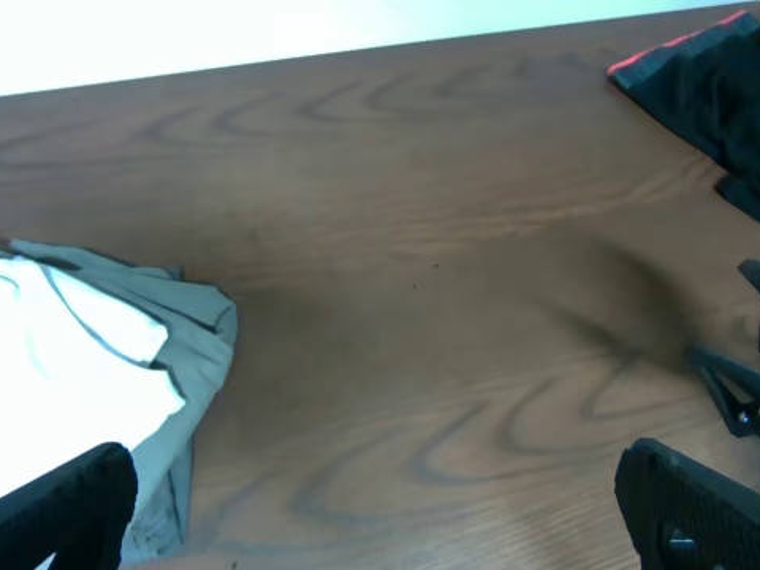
Q1. Compute the distance between the fingertips and the white cloth seen at [3, 390].
A1. roughly 15.7 in

